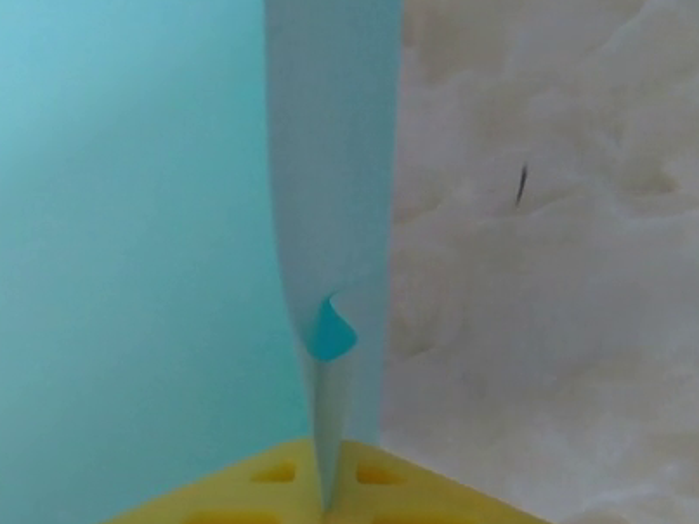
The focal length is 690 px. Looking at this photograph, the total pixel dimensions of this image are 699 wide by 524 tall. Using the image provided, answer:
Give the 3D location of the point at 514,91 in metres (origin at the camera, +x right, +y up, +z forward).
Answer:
(0.053, 0.055, 0.218)

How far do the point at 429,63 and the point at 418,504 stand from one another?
188 millimetres

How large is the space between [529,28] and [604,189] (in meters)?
0.06

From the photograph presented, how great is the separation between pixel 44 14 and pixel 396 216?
0.451ft

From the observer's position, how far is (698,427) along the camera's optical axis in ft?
0.60

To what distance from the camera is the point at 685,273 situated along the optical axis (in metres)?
0.19

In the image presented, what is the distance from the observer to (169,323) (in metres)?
0.13

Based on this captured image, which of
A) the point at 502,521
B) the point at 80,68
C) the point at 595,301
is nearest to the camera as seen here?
the point at 502,521

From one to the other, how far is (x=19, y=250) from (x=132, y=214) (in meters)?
0.02

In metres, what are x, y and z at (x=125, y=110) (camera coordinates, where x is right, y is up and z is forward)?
(-0.041, 0.028, 0.123)

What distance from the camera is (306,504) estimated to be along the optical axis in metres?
0.07

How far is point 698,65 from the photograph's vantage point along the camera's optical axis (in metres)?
0.19

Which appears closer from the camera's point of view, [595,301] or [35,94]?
[35,94]

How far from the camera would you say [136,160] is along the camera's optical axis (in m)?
0.12

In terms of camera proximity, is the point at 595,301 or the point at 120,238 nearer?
the point at 120,238

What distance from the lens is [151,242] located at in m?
0.13

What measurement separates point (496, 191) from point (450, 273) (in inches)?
1.18

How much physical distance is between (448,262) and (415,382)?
0.132 feet

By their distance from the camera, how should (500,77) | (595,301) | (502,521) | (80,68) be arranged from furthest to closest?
(500,77)
(595,301)
(80,68)
(502,521)

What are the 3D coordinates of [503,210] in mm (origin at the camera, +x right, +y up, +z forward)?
(48, 16, 215)

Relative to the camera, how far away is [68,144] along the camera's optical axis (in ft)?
0.41

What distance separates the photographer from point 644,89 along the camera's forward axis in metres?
0.20

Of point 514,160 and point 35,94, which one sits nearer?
point 35,94
